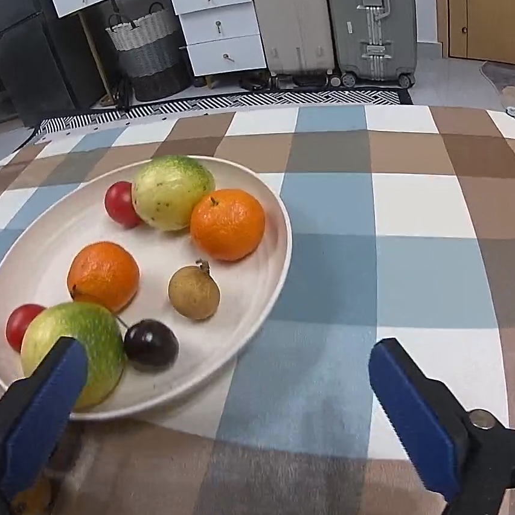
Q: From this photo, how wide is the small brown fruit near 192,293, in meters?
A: The small brown fruit near 192,293 is roughly 0.024 m across.
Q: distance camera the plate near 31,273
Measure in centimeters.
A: From the viewpoint of this photo, the plate near 31,273 is 23.8 cm away.
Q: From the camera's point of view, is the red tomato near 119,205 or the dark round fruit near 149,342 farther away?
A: In this photo, of the dark round fruit near 149,342 and the red tomato near 119,205, the more distant one is the red tomato.
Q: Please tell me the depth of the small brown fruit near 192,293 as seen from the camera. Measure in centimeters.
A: The depth of the small brown fruit near 192,293 is 17.3 cm.
